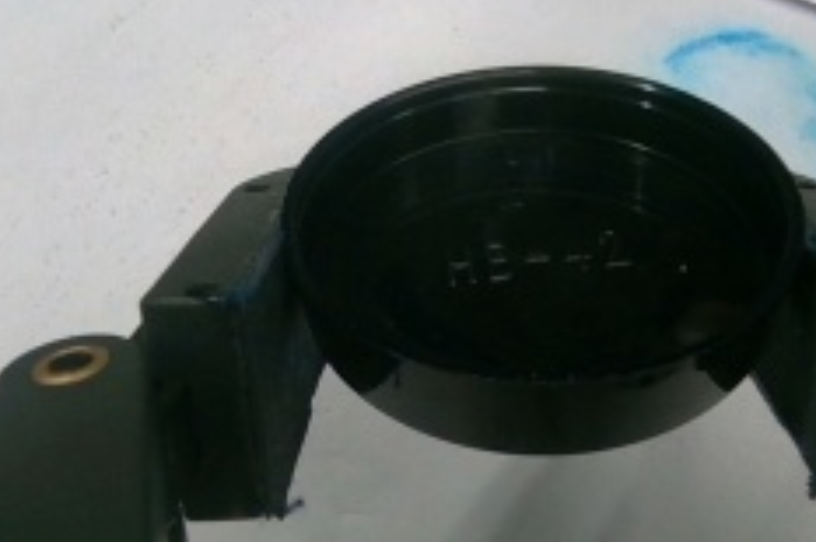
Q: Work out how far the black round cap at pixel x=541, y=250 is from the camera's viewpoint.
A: 10.7 centimetres
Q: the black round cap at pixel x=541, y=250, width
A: 5.9 centimetres
